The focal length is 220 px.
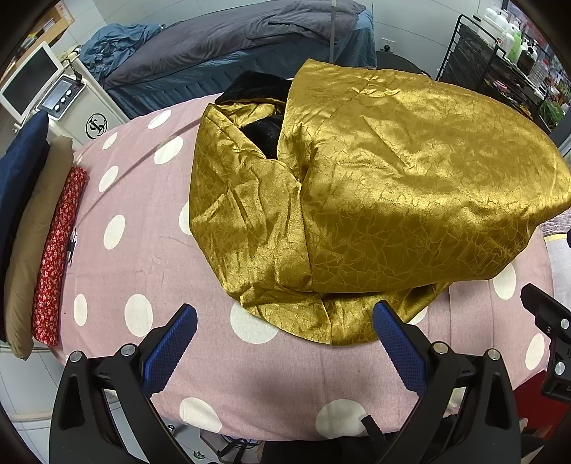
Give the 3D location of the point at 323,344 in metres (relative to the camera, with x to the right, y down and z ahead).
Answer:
(0.049, 0.137, 0.262)

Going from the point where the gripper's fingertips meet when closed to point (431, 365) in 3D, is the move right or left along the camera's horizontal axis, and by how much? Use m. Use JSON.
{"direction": "right", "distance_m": 0.055}

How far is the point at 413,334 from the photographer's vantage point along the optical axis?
7.6cm

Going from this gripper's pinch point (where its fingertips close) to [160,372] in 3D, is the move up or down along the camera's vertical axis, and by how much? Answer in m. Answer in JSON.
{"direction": "down", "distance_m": 0.020}

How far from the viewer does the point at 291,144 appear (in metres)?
0.27

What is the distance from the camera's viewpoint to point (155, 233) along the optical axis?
33.6cm

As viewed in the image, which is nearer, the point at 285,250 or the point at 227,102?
the point at 285,250

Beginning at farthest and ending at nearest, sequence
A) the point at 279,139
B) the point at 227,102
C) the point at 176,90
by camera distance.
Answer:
1. the point at 176,90
2. the point at 227,102
3. the point at 279,139

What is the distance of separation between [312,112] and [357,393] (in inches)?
14.93

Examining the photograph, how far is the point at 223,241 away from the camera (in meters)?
0.27

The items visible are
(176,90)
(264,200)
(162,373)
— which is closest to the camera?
(162,373)

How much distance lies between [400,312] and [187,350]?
0.30 meters

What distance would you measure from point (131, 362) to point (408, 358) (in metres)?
0.11

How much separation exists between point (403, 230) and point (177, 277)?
310 millimetres

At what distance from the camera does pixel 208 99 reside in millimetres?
442

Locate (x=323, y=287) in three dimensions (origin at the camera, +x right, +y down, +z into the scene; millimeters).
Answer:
(40, 50, 226)

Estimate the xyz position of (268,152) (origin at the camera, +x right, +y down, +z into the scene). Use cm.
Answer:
(-2.5, -12.4, 29.3)

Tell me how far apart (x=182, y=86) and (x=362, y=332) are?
132.2cm

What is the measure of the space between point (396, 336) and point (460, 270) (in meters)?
0.14

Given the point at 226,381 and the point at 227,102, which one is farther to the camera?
the point at 227,102

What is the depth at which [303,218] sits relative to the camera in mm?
219

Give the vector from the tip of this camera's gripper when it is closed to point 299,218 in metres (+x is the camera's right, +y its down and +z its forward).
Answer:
(0.015, -0.057, 0.089)

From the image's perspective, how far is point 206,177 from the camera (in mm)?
292

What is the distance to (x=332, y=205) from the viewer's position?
20.1 centimetres

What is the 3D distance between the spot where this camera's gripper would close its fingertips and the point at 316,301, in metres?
0.14

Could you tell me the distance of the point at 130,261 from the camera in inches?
12.85

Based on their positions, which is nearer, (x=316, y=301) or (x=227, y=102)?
(x=316, y=301)
